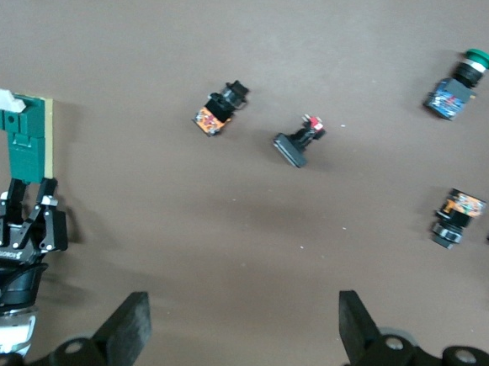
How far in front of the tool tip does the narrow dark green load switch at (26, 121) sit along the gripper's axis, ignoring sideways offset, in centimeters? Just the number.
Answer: 27.7
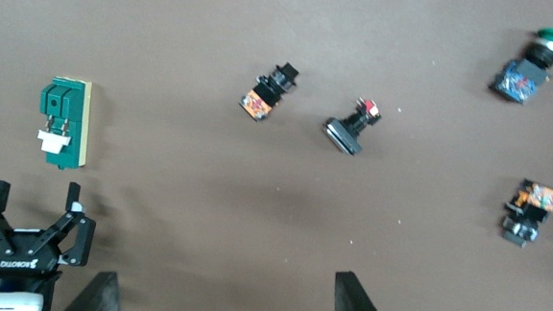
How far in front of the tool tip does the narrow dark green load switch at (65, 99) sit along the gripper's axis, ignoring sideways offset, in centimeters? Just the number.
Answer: 32.0
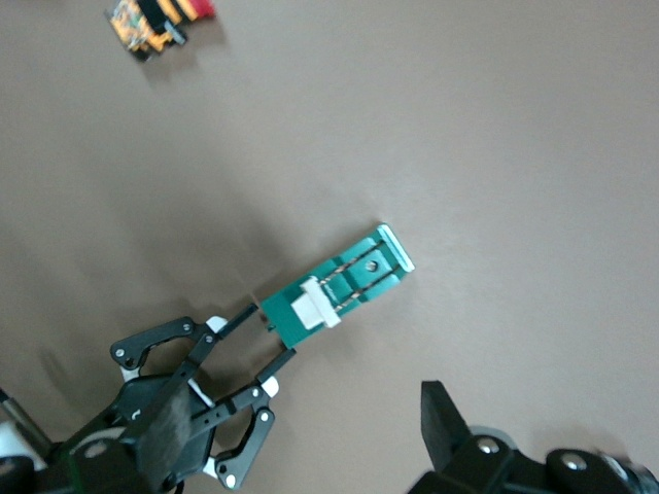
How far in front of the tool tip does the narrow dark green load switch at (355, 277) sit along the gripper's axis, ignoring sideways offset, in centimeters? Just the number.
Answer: 13.0
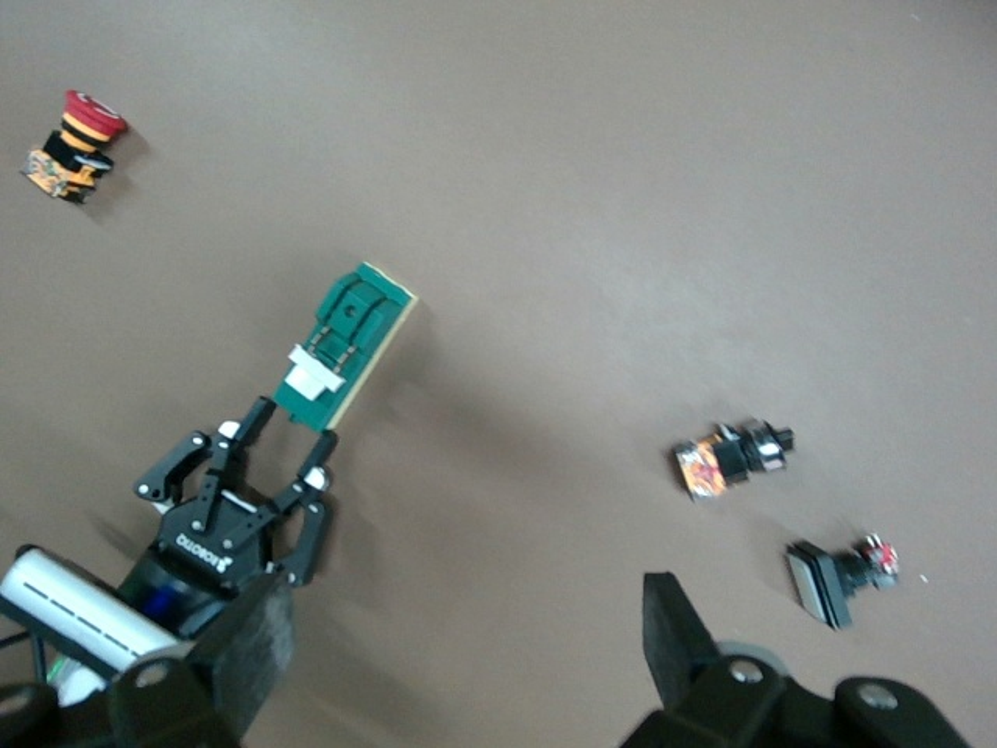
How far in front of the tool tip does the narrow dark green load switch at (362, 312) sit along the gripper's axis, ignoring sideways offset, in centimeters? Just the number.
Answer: 24.8
